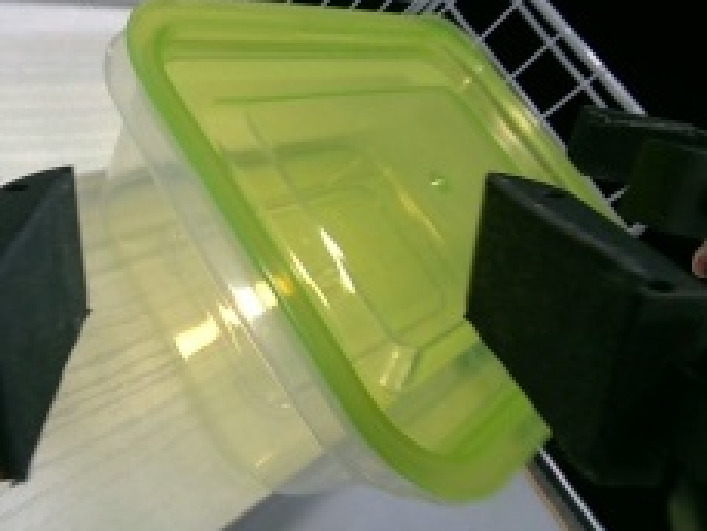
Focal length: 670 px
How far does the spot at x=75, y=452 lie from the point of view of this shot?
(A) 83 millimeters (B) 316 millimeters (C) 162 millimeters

B

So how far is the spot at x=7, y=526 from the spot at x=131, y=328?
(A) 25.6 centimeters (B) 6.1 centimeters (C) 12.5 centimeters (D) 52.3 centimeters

C

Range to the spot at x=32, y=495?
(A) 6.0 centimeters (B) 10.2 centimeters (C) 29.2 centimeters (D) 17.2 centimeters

C

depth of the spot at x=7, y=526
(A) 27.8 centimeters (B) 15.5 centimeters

A

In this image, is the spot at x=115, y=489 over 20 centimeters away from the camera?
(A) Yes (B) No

A

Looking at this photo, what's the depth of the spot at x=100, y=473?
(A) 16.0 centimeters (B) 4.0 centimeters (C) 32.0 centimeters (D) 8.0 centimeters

C

